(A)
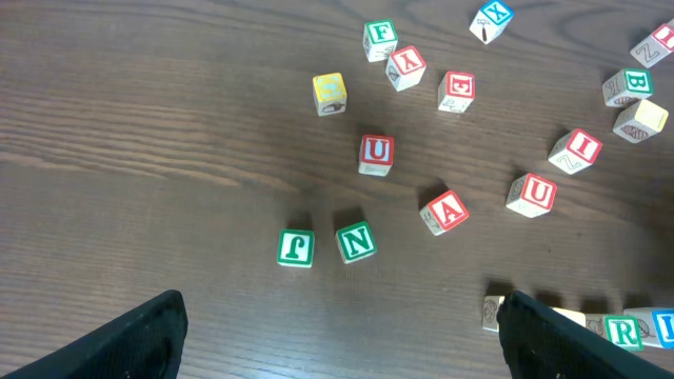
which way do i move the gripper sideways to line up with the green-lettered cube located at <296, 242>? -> left
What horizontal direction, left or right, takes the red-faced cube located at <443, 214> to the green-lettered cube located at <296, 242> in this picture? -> left
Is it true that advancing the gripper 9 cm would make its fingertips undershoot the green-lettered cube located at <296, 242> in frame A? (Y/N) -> Y
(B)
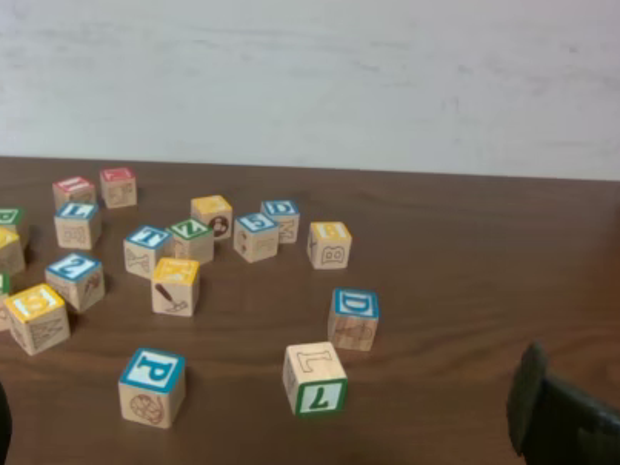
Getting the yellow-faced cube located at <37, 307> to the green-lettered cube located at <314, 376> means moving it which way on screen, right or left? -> right
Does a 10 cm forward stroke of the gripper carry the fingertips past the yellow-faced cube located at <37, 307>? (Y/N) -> N
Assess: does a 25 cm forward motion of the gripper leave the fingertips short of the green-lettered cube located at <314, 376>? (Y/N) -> N
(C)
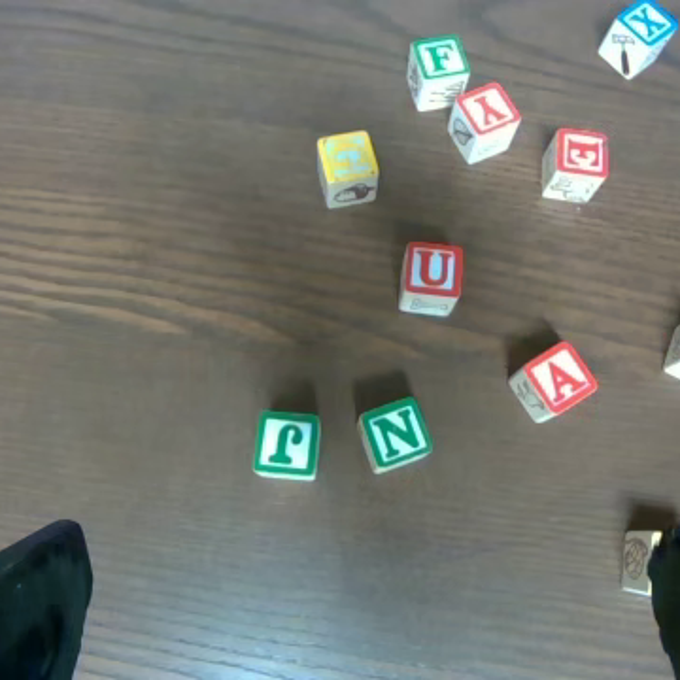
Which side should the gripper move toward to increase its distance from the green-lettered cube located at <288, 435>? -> right
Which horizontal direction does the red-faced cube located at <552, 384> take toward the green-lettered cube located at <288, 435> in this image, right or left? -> left
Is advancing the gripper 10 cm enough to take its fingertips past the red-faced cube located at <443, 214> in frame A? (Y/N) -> N
